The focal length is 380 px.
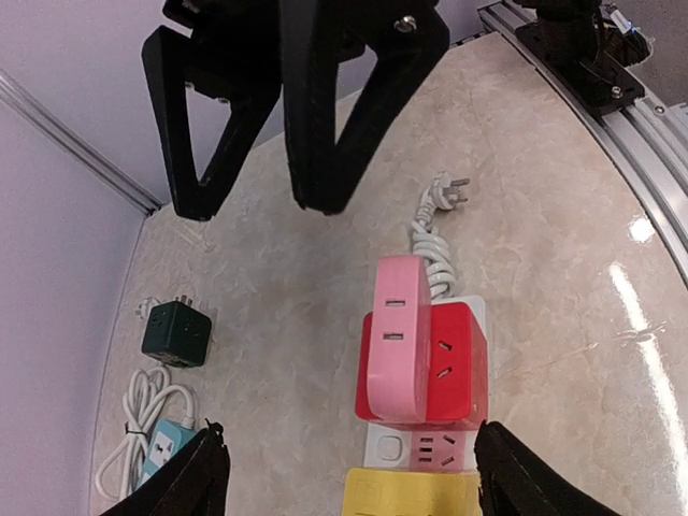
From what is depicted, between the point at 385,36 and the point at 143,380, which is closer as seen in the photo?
the point at 385,36

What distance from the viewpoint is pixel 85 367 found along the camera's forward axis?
0.50 m

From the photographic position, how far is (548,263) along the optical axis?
0.837 feet

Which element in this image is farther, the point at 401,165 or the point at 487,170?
the point at 401,165

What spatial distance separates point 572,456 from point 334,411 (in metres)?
0.18

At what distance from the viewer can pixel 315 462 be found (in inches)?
10.61

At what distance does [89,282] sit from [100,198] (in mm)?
179

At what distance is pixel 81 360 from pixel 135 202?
0.36m

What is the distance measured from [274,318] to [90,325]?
0.41 meters

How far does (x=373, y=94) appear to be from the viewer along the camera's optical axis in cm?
11.0

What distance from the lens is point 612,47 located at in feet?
1.02

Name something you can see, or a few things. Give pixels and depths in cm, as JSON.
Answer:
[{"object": "white power strip", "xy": [421, 445], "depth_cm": 20.9}, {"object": "red cube", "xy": [457, 367], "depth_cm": 16.8}]

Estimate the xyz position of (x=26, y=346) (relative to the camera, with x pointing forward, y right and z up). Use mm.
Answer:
(419, -478, -132)

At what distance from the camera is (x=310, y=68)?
0.287 feet

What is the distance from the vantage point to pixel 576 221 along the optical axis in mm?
258

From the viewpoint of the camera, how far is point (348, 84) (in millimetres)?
573

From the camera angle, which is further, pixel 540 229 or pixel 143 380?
pixel 143 380

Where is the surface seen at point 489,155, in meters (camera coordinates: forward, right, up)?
(0.334, 0.137, 0.098)
